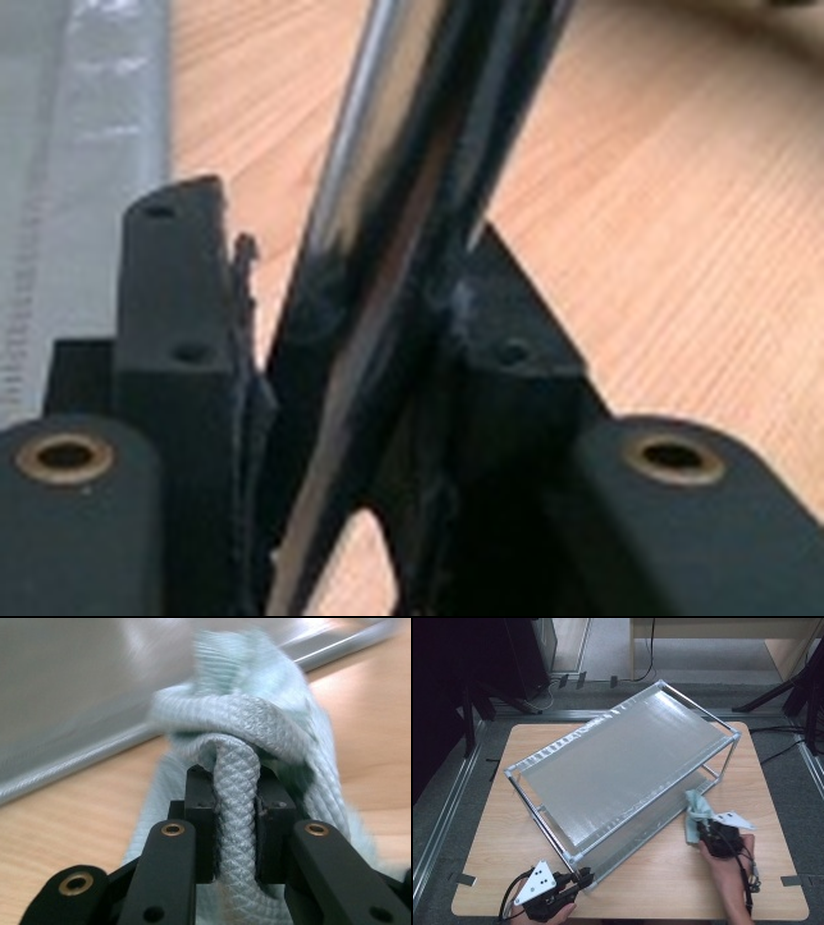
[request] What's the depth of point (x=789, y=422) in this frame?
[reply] 0.252 m
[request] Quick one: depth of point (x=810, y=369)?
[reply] 0.266 m
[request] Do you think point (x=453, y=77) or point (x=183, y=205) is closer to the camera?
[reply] point (x=453, y=77)
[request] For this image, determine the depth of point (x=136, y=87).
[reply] 0.266 m
